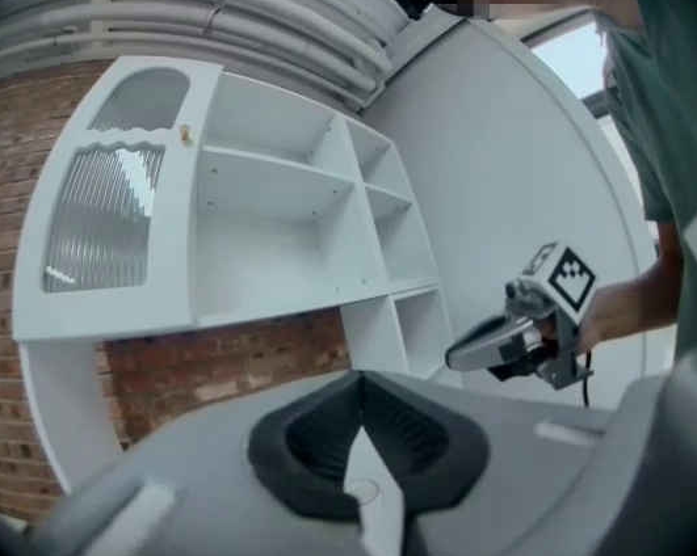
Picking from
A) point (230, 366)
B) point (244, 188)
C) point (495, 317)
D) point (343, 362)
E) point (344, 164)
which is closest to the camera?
point (495, 317)

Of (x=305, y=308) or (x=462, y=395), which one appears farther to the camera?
(x=305, y=308)

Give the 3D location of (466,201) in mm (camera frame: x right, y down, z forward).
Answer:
(594, -385, 872)

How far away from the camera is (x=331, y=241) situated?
65.0cm

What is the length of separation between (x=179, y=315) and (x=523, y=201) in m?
1.173

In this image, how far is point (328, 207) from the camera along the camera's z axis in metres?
0.647

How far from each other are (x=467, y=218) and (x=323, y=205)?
28.39 inches

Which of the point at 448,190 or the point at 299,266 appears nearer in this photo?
the point at 299,266

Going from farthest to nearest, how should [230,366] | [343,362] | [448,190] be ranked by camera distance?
1. [448,190]
2. [343,362]
3. [230,366]

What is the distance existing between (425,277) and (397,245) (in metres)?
0.213

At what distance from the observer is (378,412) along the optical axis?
0.091 m

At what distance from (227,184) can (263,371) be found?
1.811 ft

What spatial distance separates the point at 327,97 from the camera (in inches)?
45.05

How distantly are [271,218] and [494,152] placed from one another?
1058 mm

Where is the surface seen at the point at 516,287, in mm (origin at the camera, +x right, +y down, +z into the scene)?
(211, 14, 206)

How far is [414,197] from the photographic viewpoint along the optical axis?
0.788 meters

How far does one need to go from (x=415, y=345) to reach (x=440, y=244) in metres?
0.546

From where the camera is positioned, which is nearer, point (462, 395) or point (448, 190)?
point (462, 395)

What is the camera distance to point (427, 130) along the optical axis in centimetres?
97.7

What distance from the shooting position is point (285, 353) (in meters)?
0.632

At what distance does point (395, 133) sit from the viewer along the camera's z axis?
114.4 cm

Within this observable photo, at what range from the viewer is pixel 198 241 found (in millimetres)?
468

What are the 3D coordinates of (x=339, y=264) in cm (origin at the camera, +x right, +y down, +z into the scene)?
(-2.9, -4.4, 62.5)
